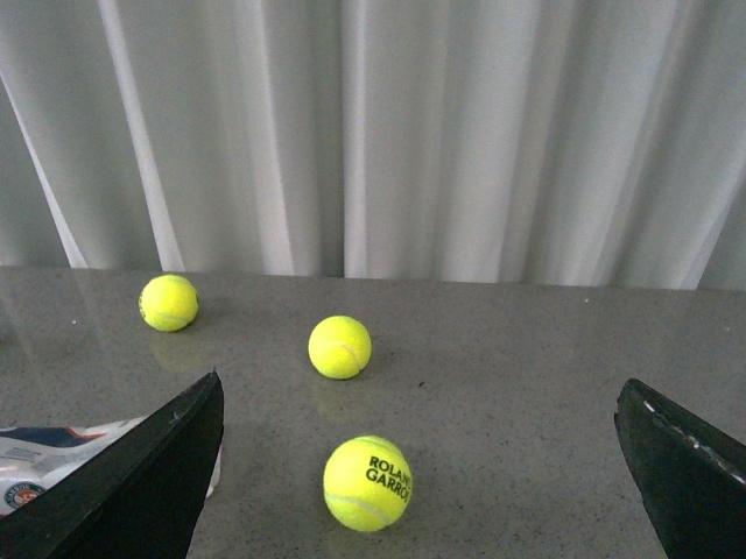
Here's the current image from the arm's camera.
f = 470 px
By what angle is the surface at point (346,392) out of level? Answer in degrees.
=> 0
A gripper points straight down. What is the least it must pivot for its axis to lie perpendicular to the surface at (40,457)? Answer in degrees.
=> 21
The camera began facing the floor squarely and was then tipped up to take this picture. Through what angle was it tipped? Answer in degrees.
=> 61
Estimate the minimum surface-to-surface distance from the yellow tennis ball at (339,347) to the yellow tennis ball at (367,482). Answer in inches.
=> 5.0
